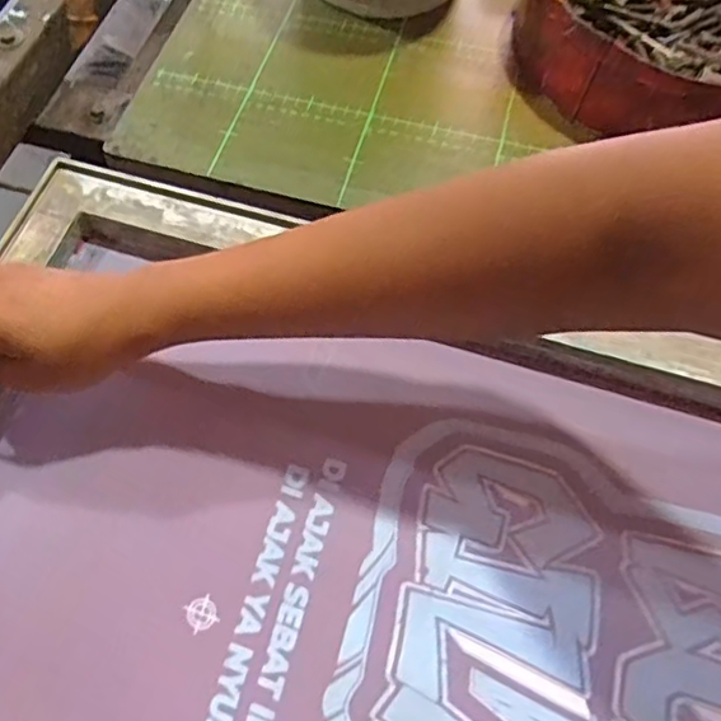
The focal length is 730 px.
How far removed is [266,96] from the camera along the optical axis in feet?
1.89

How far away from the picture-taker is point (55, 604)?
1.275 ft

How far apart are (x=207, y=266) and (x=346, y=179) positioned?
20.4 cm

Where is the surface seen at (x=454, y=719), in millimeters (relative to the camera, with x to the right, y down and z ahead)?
(41, 172, 390)

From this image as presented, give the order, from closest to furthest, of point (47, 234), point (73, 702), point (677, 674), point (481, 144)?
point (73, 702) → point (677, 674) → point (47, 234) → point (481, 144)

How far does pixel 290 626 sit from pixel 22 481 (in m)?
0.17

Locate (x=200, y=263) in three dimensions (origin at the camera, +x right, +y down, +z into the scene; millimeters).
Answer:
(-83, -50, 365)

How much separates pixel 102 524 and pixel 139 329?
4.71 inches

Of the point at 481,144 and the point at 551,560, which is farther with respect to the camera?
the point at 481,144

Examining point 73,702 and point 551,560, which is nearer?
point 73,702

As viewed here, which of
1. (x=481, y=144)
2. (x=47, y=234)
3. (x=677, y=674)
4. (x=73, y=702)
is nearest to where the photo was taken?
(x=73, y=702)

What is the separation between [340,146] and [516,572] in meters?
0.32

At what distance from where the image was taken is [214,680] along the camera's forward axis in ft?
1.26

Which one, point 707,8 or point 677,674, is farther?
point 707,8

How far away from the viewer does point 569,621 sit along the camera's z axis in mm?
414

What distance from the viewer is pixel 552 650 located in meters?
0.41

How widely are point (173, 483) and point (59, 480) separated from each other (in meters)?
0.07

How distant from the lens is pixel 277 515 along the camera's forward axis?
423mm

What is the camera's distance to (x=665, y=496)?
0.45m

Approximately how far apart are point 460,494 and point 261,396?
12.8 centimetres

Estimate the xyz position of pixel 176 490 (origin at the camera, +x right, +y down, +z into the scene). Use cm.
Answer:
(-10.8, 7.5, 42.2)

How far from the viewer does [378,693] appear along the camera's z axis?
390mm

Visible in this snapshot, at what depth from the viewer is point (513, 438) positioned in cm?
45.5
